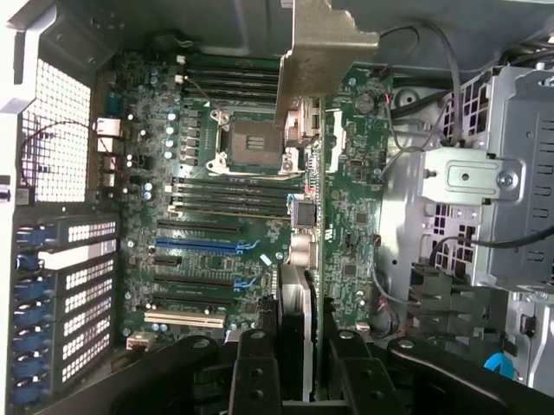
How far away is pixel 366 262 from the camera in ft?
1.240

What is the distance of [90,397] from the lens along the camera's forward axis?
0.076m

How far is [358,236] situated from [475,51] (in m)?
0.214

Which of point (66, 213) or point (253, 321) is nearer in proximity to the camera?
point (66, 213)

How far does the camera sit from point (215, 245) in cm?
37.6

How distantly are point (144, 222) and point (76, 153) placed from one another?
0.099m

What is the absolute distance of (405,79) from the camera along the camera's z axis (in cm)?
38.2

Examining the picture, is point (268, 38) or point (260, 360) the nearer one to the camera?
point (260, 360)

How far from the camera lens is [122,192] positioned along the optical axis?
0.376 m

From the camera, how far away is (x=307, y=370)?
116mm

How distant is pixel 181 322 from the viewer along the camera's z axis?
36.9cm

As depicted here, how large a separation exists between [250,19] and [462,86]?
22.5 cm

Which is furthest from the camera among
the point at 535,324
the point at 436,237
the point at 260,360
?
the point at 436,237

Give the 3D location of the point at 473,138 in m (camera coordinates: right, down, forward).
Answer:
(0.185, -0.069, 0.318)

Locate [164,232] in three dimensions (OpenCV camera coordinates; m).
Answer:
(-0.123, 0.023, 0.378)

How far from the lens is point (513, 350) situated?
29.9cm

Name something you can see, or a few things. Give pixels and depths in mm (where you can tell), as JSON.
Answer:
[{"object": "gpu", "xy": [334, 215], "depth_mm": 377}, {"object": "drive cage", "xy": [484, 173], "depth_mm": 295}, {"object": "bare processor socket", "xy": [251, 137], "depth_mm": 372}, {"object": "pale end bracket", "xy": [325, 60]}]

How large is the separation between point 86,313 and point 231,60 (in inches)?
11.68
